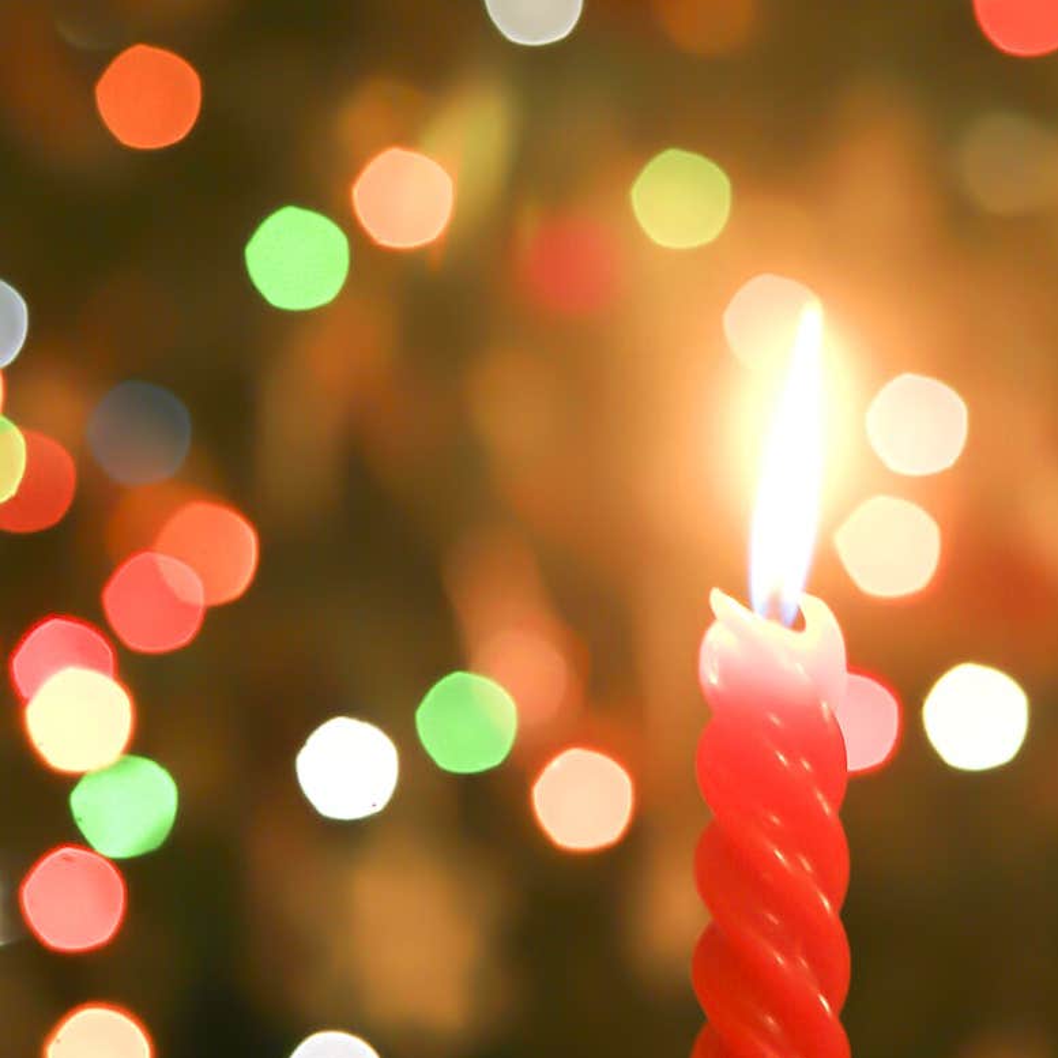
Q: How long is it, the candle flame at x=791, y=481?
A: 4.3 cm
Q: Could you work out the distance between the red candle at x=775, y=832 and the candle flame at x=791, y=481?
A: 4.8 cm
